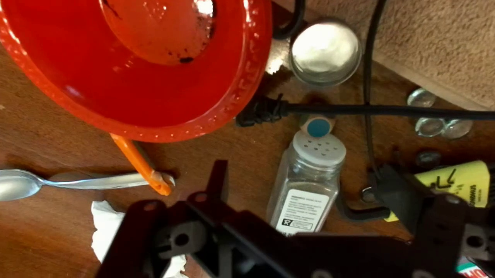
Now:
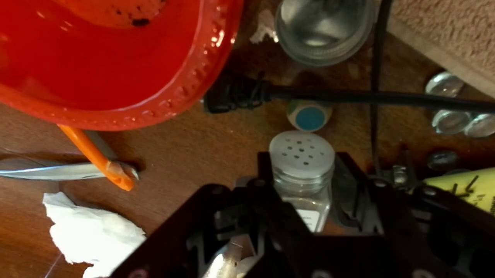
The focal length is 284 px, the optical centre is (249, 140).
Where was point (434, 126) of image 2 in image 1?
[417, 130]
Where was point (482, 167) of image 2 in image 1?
[460, 162]
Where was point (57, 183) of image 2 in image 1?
[102, 192]
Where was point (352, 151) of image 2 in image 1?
[353, 153]
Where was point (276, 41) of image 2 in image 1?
[289, 70]
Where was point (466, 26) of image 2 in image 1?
[431, 55]
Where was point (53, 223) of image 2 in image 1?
[96, 229]
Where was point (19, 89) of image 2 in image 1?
[102, 113]
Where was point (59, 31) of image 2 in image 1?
[124, 66]
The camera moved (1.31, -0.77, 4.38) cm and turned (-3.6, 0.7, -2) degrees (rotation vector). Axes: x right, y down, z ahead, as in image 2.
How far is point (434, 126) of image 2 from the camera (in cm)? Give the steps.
In image 1: (417, 130)
Lens distortion: small
Corrected for the turn = (417, 130) rotated by (3.6, -0.7, 2) degrees = (413, 118)
Disparity in x = 413 - 434 = -21 px
Pixels from centre = 413 - 249 = 164 px
Depth = (focal length · move right - pixels from centre · move ahead) / disparity = (284 · 1.31 - 164 · 4.38) / (-21) = (372.04 - 718.32) / (-21) = -346.28 / (-21) = 16.5 cm
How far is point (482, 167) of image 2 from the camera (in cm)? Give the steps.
In image 1: (460, 162)
Lens distortion: small
Corrected for the turn = (460, 162) rotated by (3.6, -0.7, 2) degrees = (453, 151)
Disparity in x = 453 - 482 = -29 px
Pixels from centre = 453 - 249 = 204 px
Depth = (focal length · move right - pixels from centre · move ahead) / disparity = (284 · 1.31 - 204 · 4.38) / (-29) = (372.04 - 893.52) / (-29) = -521.48 / (-29) = 18.0 cm
